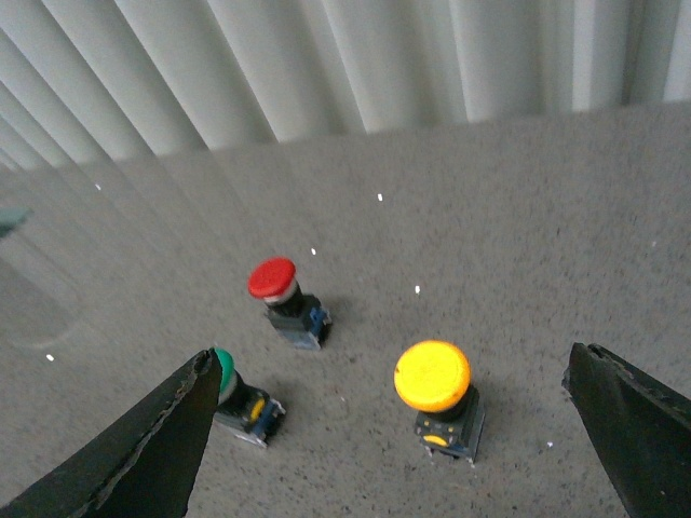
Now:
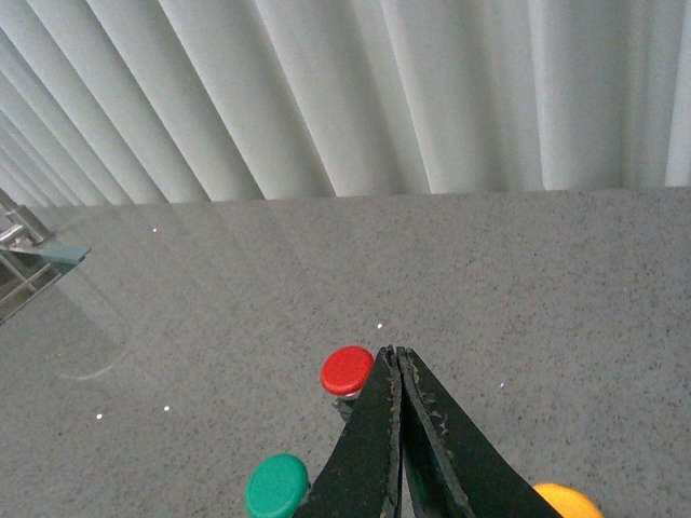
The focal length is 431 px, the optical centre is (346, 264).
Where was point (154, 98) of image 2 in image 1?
[82, 45]
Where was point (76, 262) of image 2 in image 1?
[14, 225]
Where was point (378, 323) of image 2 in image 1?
[312, 249]
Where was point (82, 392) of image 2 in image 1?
[32, 339]
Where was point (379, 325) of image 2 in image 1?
[313, 251]
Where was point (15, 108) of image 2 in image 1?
out of view
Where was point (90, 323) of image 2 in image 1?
[36, 278]
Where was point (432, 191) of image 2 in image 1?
[366, 129]
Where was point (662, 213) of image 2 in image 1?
[565, 134]
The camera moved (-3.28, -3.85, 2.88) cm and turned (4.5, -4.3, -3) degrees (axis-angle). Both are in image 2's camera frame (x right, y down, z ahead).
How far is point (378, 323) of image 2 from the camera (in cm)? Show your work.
Match in image 1: (312, 249)
Lens distortion: small
Corrected for the turn = (312, 249) rotated by (-4.5, 4.3, 3) degrees = (344, 282)
Disparity in y = 282 - 323 = -41 px
Pixels from centre = 282 - 264 = 18 px
Depth = (focal length * move down - pixels from centre * move ahead) / disparity = (431 * (-3.85) - 18 * 2.88) / (-41) = (-1659.35 - 51.84) / (-41) = -1711.19 / (-41) = 41.7 cm
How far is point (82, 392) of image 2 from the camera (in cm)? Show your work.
Match in image 1: (32, 339)
Lens distortion: small
Corrected for the turn = (32, 339) rotated by (-4.5, 4.3, 3) degrees = (71, 354)
Disparity in y = 354 - 392 = -38 px
Pixels from centre = 354 - 264 = 90 px
Depth = (focal length * move down - pixels from centre * move ahead) / disparity = (431 * (-3.85) - 90 * 2.88) / (-38) = (-1659.35 - 259.2) / (-38) = -1918.55 / (-38) = 50.5 cm
